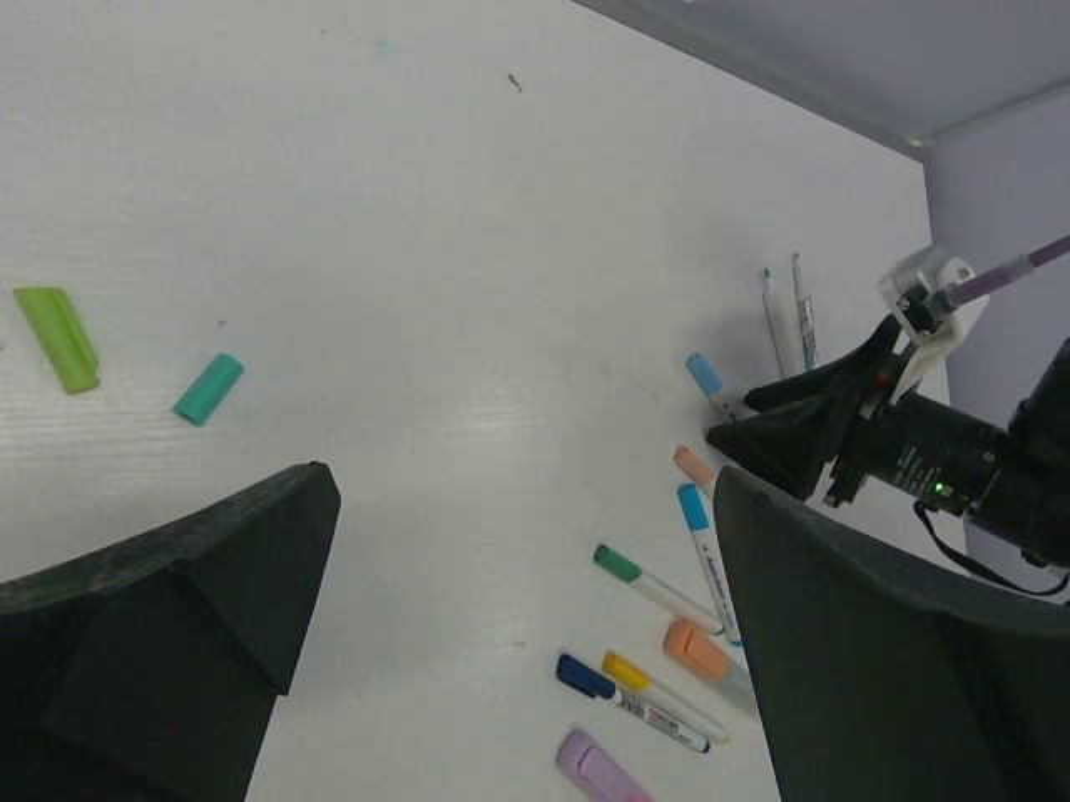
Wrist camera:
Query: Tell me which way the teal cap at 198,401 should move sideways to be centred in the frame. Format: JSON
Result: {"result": "right"}
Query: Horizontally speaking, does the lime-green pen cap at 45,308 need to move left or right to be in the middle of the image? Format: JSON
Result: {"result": "right"}
